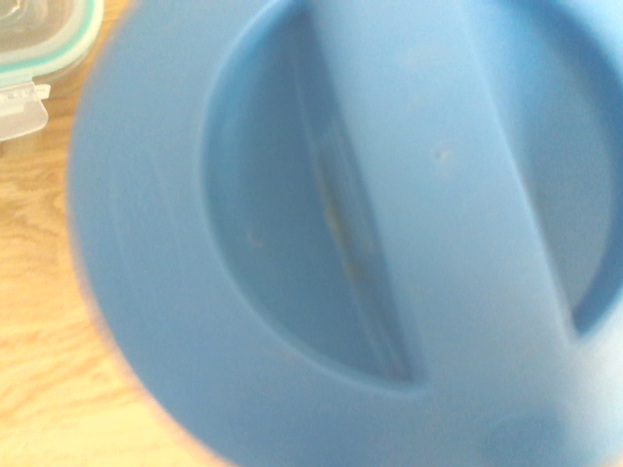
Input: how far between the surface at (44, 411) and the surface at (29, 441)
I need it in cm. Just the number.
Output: 1.7
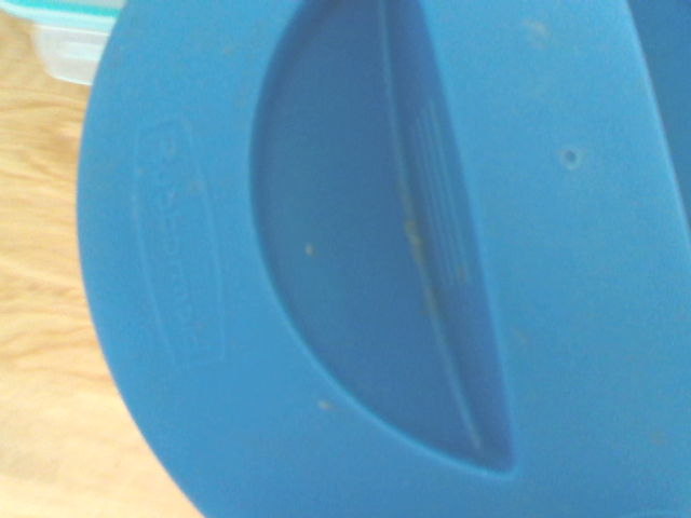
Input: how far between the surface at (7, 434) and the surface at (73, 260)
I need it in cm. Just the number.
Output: 9.3
